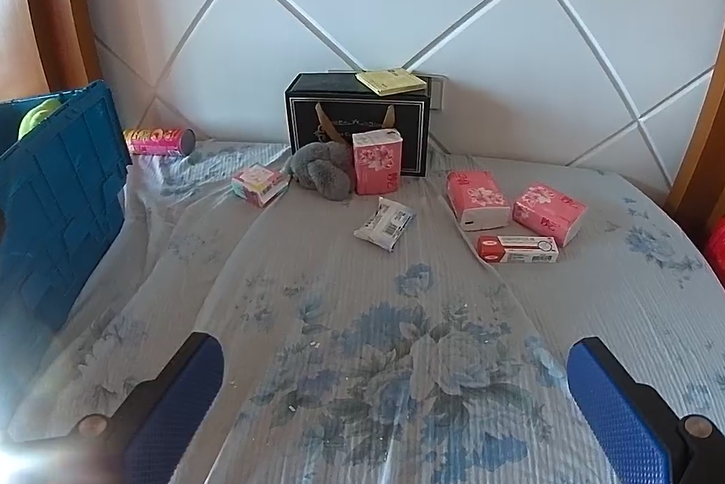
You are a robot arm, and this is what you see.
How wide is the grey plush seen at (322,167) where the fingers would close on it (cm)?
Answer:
9.9 cm, roughly.
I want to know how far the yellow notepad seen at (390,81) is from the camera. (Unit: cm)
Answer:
Close to 77.1 cm.
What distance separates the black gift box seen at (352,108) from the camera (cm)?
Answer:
76.9 cm or so.
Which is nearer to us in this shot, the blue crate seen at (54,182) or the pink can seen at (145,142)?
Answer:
Going with the blue crate.
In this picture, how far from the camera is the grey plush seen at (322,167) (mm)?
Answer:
Approximately 780 mm.
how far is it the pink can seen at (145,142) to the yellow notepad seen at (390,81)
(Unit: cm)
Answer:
Just about 62.8 cm.
